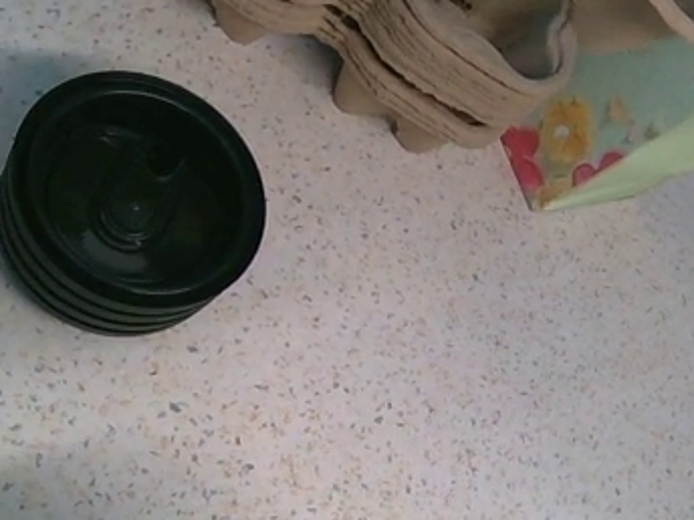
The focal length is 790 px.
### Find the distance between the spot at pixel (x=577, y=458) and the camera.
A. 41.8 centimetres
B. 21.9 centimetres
A

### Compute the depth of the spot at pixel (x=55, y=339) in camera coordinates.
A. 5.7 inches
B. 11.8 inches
B

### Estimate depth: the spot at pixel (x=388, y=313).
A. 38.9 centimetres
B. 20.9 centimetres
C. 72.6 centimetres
A

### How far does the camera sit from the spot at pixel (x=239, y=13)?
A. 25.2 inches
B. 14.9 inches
B

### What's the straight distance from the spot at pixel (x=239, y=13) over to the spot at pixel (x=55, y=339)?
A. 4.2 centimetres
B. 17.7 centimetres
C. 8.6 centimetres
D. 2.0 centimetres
B

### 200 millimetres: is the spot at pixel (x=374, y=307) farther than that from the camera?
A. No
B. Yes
B

